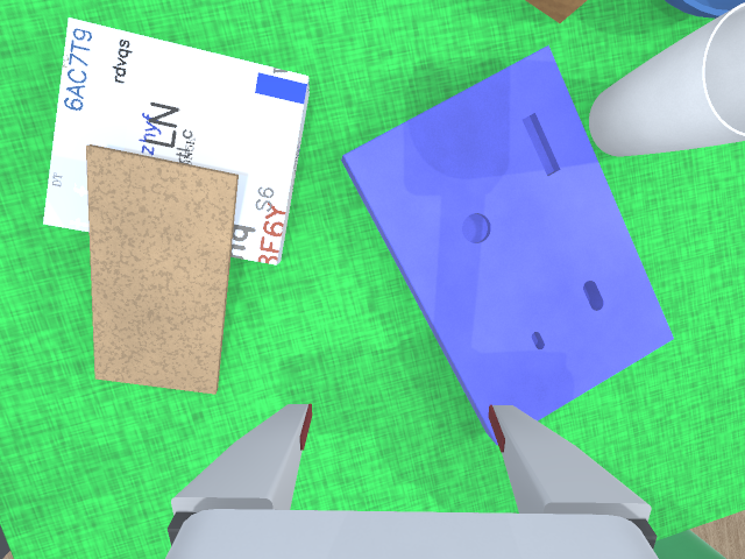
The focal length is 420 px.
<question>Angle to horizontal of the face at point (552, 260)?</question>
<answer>roughly 0 degrees</answer>
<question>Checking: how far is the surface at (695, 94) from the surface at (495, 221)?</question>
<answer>roughly 94 millimeters</answer>
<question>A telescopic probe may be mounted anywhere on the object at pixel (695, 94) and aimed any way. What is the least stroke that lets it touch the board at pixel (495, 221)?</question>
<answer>roughly 11 millimeters</answer>
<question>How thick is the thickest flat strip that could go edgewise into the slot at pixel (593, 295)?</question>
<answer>roughly 8 millimeters</answer>
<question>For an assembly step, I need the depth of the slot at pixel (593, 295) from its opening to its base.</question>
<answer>roughly 12 millimeters</answer>
